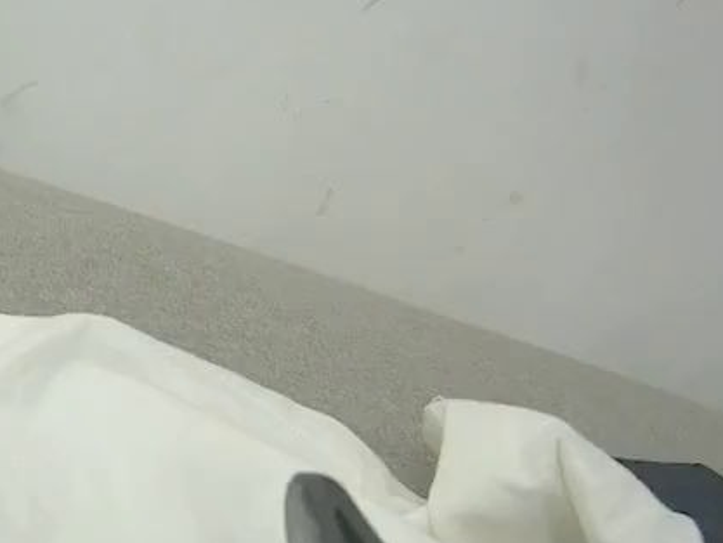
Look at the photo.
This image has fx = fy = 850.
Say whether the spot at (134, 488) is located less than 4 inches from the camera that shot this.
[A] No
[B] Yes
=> A
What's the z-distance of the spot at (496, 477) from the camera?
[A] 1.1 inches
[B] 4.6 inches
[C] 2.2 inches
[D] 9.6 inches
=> D
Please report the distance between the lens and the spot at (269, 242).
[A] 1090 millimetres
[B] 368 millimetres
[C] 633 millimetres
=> C
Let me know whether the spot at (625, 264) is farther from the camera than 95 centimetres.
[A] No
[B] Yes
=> A
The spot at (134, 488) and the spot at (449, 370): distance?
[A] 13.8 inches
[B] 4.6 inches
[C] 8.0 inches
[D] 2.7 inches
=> C
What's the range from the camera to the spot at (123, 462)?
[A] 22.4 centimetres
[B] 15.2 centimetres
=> A
